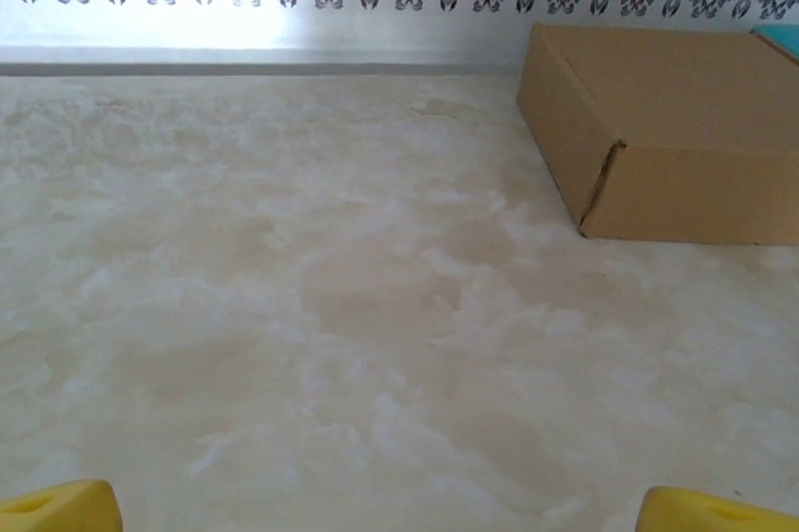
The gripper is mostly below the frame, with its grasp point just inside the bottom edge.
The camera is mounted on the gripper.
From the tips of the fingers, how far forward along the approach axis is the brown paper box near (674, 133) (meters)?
0.19
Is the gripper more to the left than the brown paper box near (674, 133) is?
Yes.
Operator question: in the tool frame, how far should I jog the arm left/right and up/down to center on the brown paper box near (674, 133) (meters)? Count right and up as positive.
0.14, 0.05
